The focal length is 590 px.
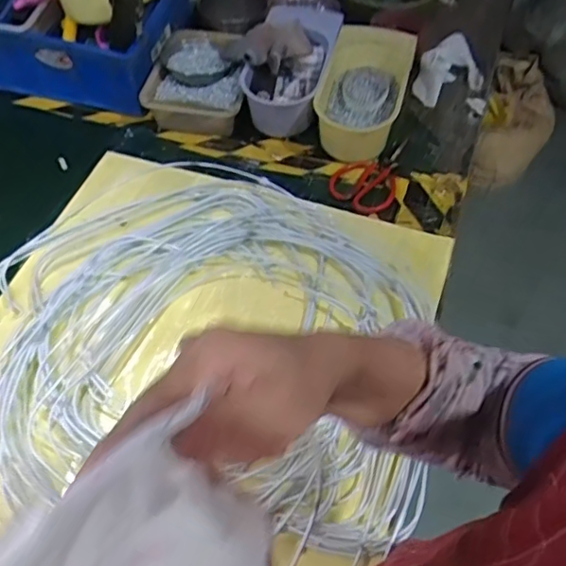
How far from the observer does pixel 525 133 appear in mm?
1853

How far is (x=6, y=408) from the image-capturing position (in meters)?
0.75

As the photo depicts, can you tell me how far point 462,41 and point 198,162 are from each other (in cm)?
54.1

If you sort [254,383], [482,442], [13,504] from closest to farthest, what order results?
1. [254,383]
2. [482,442]
3. [13,504]

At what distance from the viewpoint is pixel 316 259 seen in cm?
89.6

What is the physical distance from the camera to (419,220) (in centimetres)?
93.1

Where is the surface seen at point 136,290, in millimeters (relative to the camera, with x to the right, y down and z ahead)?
(-214, 10, 866)

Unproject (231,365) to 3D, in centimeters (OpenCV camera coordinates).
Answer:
(-2.3, 3.7, 26.6)

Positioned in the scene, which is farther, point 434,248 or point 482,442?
point 434,248

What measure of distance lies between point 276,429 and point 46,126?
1.05m

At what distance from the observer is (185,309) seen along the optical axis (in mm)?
835

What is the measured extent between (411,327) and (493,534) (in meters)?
0.14

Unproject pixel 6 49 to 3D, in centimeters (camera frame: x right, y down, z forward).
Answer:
(-49.6, -41.8, 106.0)

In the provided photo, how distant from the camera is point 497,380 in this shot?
1.330 feet

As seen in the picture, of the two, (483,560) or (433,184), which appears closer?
(483,560)

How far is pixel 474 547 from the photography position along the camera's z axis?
34.2 centimetres

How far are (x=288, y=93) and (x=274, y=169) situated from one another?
18.0 cm

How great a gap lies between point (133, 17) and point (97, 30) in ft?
0.52

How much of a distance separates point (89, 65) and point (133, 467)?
1.01 meters

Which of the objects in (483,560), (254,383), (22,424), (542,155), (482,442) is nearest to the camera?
(254,383)

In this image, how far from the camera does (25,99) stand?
3.714 feet

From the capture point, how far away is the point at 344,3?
4.080 feet

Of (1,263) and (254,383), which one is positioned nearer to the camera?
(254,383)
